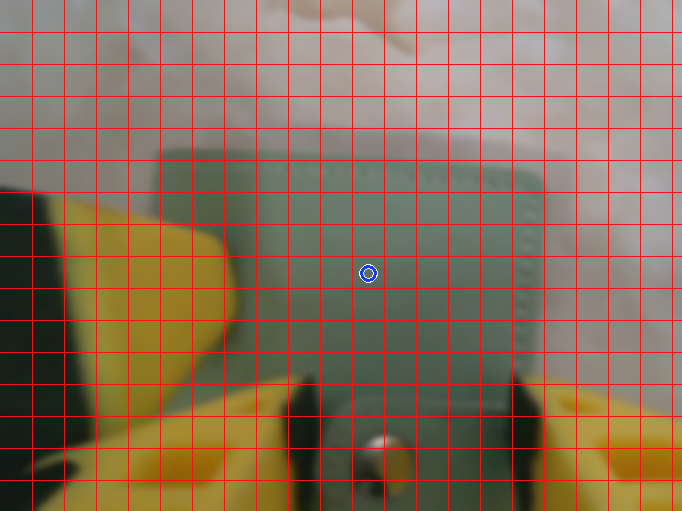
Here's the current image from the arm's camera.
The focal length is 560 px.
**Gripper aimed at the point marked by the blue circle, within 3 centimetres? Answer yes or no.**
Yes

